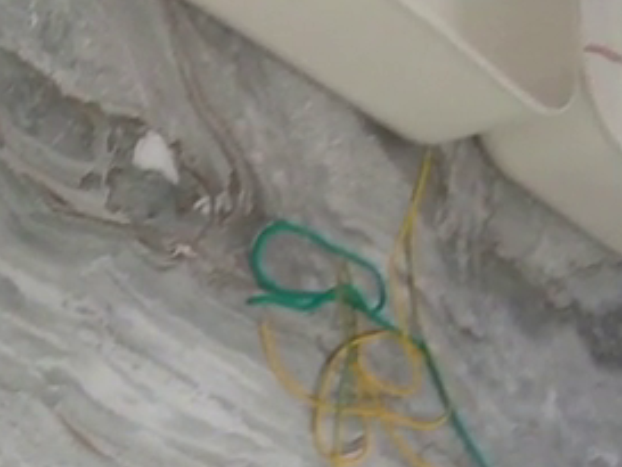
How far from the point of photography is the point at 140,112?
340mm

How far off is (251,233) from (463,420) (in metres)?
0.163

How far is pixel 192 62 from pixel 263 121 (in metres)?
0.042

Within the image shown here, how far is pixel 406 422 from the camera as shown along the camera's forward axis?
1.366 ft

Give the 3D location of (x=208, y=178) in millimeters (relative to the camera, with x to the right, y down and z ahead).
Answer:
(-41, -21, 358)

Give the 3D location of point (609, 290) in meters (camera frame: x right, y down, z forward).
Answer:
(0.203, 0.040, 0.628)

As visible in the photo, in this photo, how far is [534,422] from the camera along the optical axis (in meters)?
0.507

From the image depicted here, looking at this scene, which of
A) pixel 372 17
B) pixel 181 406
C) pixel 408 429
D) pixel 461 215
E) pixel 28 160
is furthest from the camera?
pixel 461 215

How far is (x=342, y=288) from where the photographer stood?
0.405 m

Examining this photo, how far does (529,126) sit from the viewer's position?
49.7 cm

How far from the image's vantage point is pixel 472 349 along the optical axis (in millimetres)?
476

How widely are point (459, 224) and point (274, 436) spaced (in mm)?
194

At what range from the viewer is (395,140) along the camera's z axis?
18.41 inches

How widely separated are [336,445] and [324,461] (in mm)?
10

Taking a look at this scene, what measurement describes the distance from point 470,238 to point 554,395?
11.3 centimetres

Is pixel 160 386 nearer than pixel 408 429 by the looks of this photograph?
Yes

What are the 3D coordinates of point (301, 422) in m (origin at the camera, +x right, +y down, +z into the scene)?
(-0.004, 0.078, 0.363)

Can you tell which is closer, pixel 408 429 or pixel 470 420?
pixel 408 429

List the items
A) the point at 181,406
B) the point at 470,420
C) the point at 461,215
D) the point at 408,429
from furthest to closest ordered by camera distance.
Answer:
the point at 461,215, the point at 470,420, the point at 408,429, the point at 181,406

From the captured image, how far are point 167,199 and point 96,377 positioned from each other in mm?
78

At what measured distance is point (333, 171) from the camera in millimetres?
422

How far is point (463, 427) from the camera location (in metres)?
0.452
